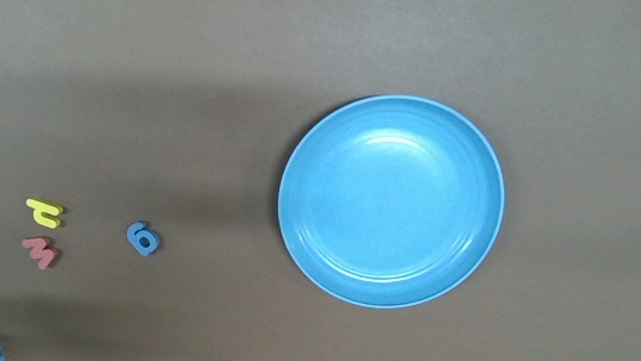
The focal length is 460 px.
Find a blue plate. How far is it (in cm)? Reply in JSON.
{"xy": [391, 191], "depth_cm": 42.2}
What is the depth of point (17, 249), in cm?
47.7
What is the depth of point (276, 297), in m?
0.468
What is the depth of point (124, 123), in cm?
42.9
